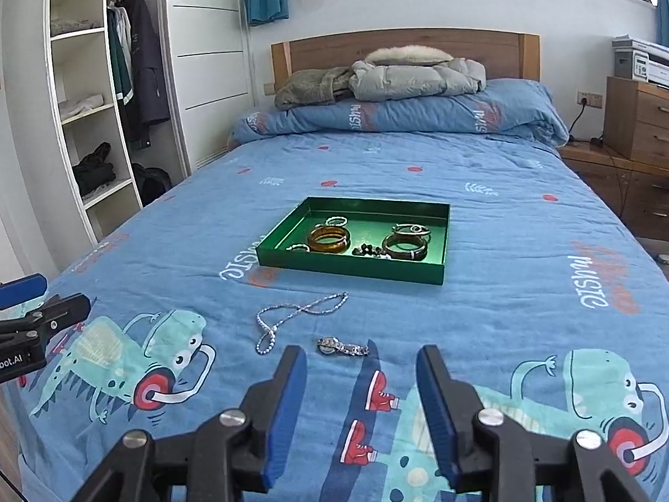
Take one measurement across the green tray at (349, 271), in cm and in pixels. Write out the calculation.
True size ≈ 31.1 cm
Edges: (274, 226), (447, 244)
Size in the image = √((447 - 274)² + (244 - 226)²) = 174 px
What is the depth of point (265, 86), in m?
1.96
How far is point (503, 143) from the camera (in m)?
1.22
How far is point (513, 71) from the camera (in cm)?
149.6
